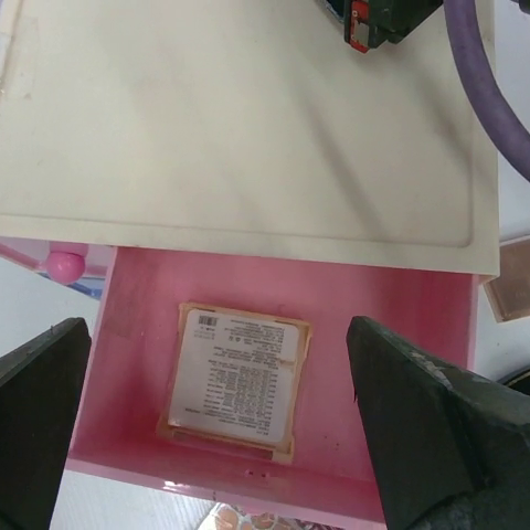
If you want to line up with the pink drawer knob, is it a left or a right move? Left
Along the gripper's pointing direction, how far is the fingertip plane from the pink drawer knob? 0.069m
